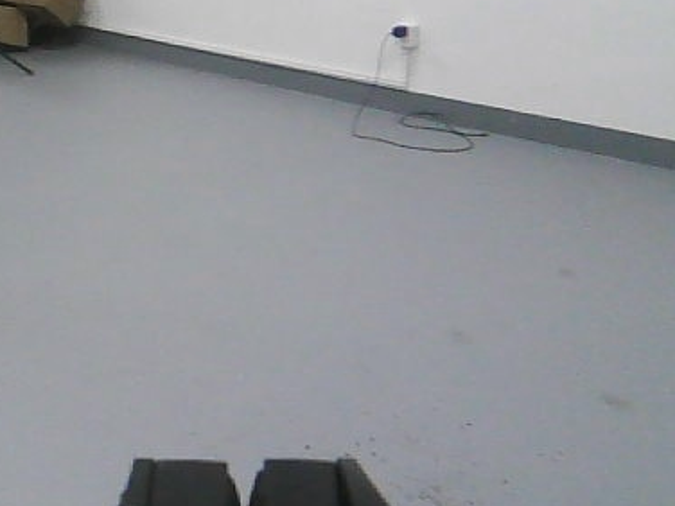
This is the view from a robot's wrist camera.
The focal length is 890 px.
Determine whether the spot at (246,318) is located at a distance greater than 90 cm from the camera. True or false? true
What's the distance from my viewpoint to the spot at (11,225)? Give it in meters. 2.519 m
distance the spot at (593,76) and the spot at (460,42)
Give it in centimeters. 52.0 cm
